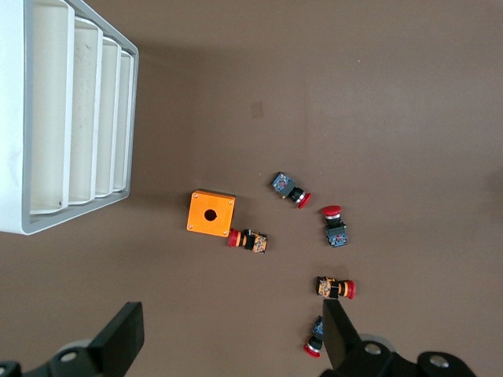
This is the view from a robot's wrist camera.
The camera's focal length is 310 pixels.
- the block located at (212, 208) lateral displacement: 6.5 cm left
- tool tip to the block located at (212, 208) along axis: 39.1 cm
